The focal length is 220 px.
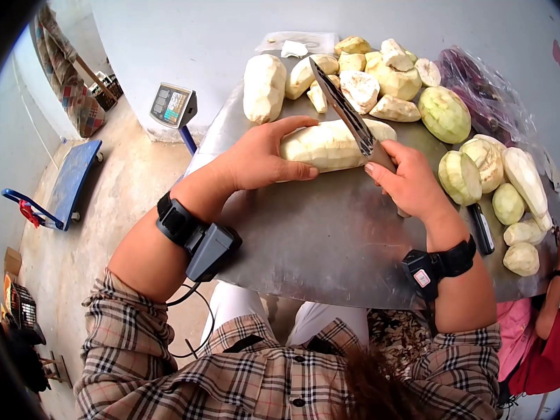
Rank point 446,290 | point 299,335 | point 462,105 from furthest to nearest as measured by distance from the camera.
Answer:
point 299,335
point 462,105
point 446,290

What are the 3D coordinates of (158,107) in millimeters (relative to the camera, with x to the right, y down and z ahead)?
(-491, -399, 681)

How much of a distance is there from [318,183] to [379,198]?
0.316 ft

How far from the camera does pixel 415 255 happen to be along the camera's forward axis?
0.706 ft

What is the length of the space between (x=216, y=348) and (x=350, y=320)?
0.33 m

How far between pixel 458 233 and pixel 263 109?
0.32 m

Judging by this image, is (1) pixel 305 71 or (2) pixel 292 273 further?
(1) pixel 305 71

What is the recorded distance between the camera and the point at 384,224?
279 mm

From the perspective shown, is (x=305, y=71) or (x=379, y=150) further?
(x=305, y=71)

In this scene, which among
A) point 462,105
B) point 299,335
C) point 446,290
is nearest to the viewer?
point 446,290

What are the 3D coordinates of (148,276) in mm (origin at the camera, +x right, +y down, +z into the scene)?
(-143, 70, 192)

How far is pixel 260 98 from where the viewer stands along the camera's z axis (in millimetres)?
308

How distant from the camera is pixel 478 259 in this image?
0.17 metres

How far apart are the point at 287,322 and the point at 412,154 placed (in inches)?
36.33

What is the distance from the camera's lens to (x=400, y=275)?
9.72 inches

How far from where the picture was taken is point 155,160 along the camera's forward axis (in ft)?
4.55

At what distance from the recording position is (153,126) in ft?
4.19

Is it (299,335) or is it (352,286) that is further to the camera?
(299,335)

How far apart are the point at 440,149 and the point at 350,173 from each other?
24.6 centimetres

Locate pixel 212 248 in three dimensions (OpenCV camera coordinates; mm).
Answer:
(-68, 38, 205)

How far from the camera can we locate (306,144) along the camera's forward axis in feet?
0.80

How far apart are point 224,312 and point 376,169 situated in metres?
0.48

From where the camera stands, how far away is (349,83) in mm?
359
